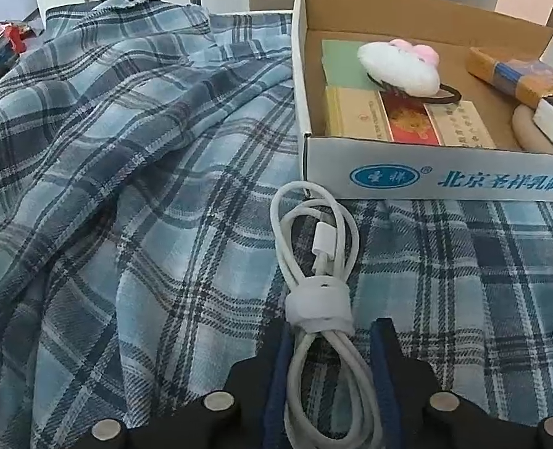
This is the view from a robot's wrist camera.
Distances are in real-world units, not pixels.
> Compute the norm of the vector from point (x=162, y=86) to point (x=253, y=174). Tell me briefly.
About 9.2 cm apart.
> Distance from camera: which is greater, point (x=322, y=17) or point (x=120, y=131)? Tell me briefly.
Probably point (x=322, y=17).
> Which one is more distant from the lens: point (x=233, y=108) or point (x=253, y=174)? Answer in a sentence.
Point (x=233, y=108) is further away.
